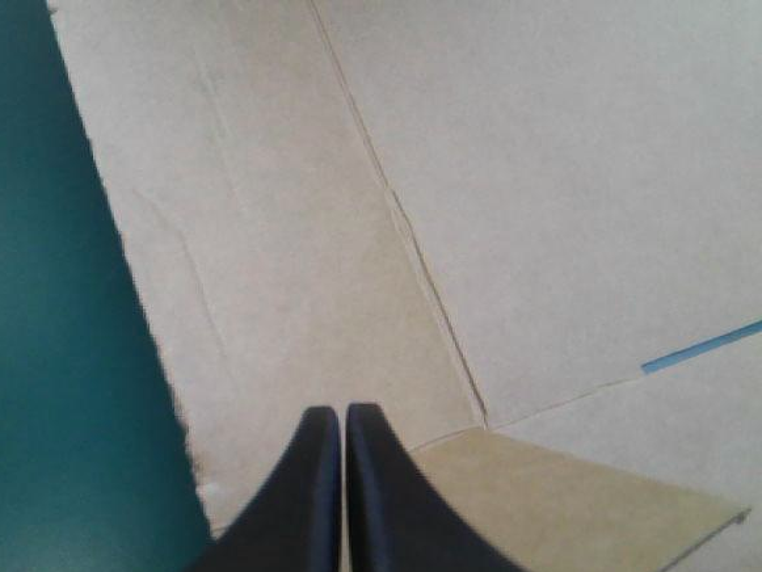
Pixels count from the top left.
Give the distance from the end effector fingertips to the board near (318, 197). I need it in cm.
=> 11.4
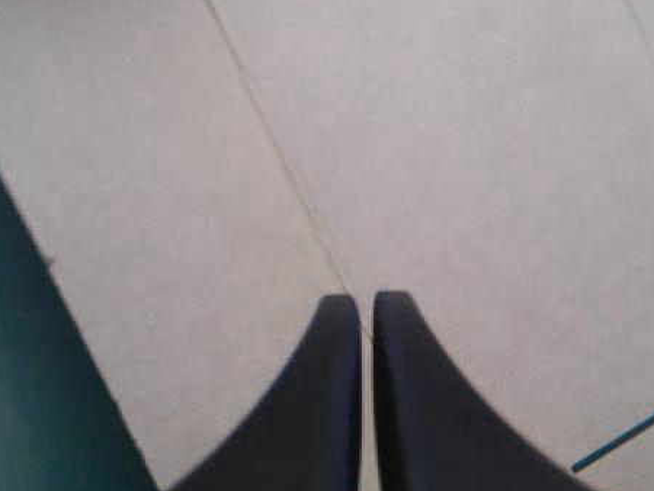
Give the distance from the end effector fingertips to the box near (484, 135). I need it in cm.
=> 19.9
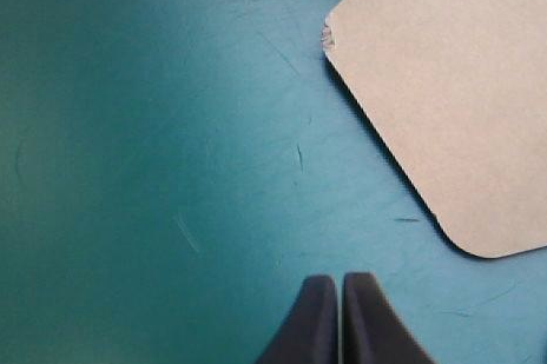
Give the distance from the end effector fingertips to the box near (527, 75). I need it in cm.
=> 14.6
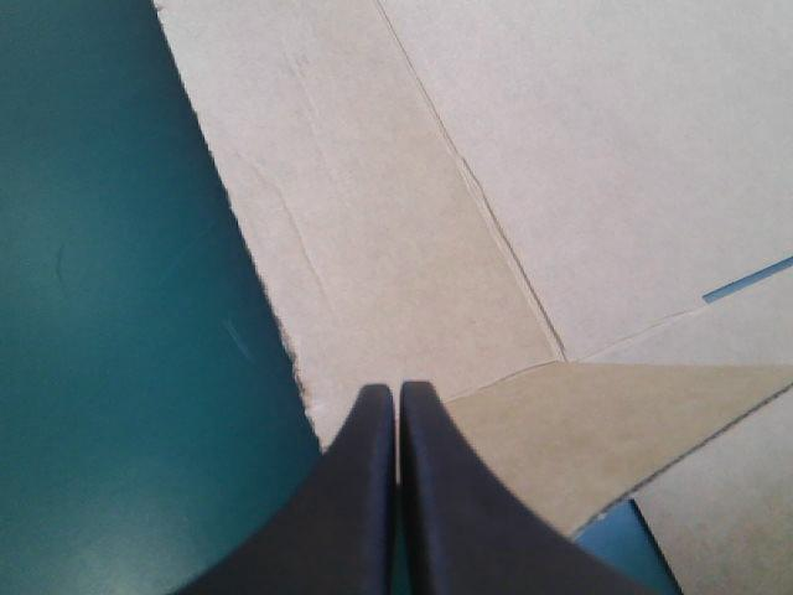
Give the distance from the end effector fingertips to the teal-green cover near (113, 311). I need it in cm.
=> 13.7
